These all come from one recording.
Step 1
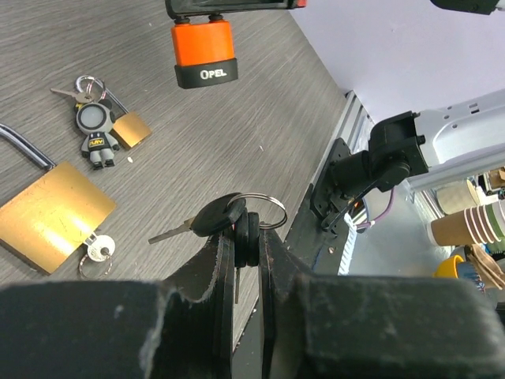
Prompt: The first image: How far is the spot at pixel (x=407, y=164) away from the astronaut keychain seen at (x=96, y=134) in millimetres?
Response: 365

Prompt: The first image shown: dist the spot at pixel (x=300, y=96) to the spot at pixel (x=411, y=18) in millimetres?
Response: 281

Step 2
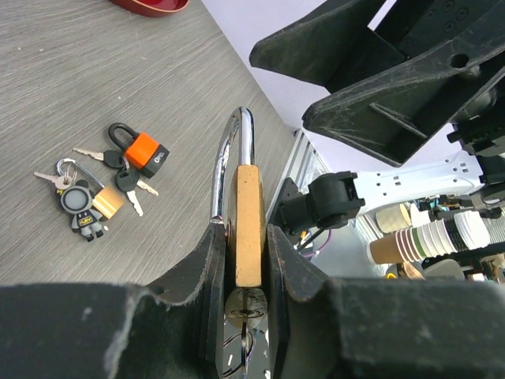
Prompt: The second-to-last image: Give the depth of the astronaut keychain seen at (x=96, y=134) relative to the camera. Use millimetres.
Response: 242

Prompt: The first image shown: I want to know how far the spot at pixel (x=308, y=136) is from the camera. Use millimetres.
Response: 514

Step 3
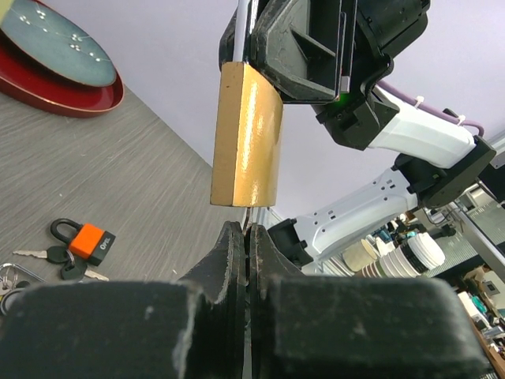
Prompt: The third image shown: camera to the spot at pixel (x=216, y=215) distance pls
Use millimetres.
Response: 665

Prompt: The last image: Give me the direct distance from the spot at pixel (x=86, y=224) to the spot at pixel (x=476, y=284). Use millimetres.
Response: 5126

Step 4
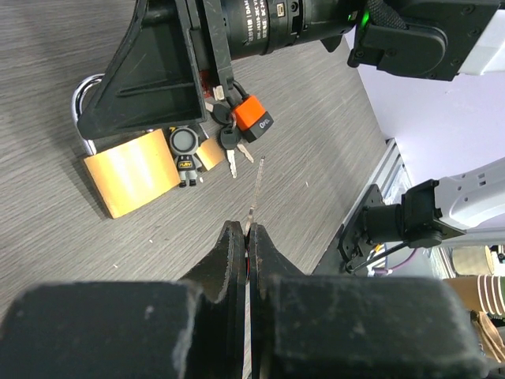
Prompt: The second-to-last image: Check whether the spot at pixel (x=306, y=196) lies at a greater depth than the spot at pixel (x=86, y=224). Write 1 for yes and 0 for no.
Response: 1

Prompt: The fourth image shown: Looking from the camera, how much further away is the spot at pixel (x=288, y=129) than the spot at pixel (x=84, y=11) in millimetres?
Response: 183

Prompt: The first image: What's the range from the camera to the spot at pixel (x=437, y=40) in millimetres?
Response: 597

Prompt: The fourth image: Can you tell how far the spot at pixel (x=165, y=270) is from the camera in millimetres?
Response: 265

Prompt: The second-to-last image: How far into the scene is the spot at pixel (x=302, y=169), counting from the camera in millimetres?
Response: 819

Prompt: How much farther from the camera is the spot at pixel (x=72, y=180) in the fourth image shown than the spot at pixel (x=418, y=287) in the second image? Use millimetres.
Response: 190

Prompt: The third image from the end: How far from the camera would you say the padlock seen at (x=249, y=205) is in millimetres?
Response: 114

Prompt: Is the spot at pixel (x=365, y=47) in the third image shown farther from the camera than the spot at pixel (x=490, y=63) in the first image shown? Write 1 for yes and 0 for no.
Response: 0

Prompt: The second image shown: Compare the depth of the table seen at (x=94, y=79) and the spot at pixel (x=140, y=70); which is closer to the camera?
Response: table seen at (x=94, y=79)

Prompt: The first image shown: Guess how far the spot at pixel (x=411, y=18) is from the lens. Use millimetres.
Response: 587

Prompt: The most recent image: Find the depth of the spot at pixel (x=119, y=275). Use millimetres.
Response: 235

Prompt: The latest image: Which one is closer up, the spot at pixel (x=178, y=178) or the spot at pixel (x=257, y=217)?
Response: spot at pixel (x=178, y=178)

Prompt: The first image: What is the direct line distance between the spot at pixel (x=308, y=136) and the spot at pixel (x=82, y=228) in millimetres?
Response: 385

